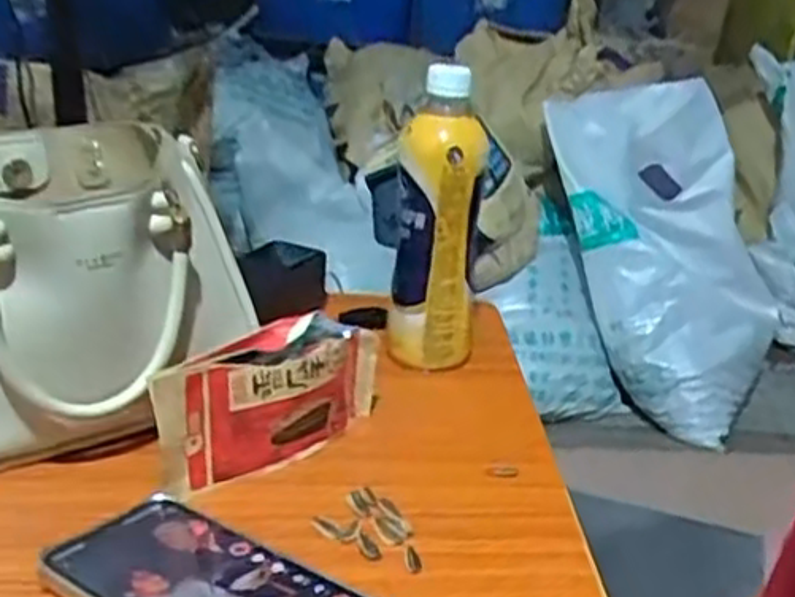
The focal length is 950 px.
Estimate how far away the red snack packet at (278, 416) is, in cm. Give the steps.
Endpoints: (158, 439), (378, 354)
Physical size ≈ 14.2 cm
Apparent size = √((378 - 158)² + (439 - 354)²) = 236 px
Depth = focal length × physical size / apparent size = 950 × 14.2 / 236 = 57.2 cm
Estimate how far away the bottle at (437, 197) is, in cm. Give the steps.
Endpoints: (449, 63), (430, 369)
Physical size ≈ 22.4 cm
Apparent size = √((449 - 430)² + (369 - 63)²) = 307 px
Depth = focal length × physical size / apparent size = 950 × 22.4 / 307 = 69.3 cm
